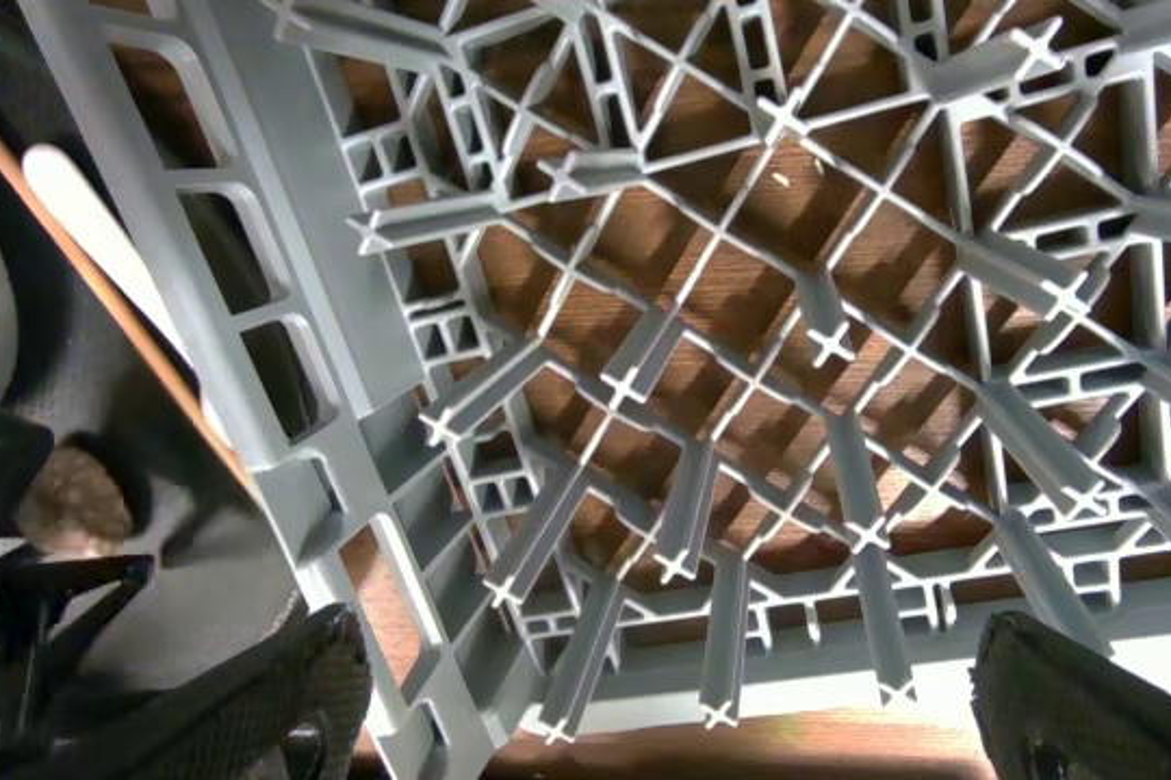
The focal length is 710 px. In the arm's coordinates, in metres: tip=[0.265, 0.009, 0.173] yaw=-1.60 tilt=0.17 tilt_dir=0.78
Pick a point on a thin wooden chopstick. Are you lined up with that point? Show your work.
Thin wooden chopstick: at (111, 300)
Going straight down, the gripper lands at: (735, 335)
Offset right in the picture ≈ -0.264 m
Offset up in the picture ≈ 0.005 m
Picture right, in the arm's axes = (cos(yaw), sin(yaw)) = (cos(-1.60), sin(-1.60)) = (-0.029, -1.000)
Picture up, in the arm's axes = (-sin(yaw), cos(yaw)) = (1.000, -0.029)
Move = offset right × picture right + offset up × picture up = -0.264 × (-0.029, -1.000) + 0.005 × (1.000, -0.029) = (0.013, 0.264) m
Goal = tip + move = (0.265, 0.009) + (0.013, 0.264) = (0.278, 0.273) m
Length of the move = √(0.013² + 0.264²) = 0.264 m
Lined up (within 0.02 m)? 0.264 ≥ 0.02, so no
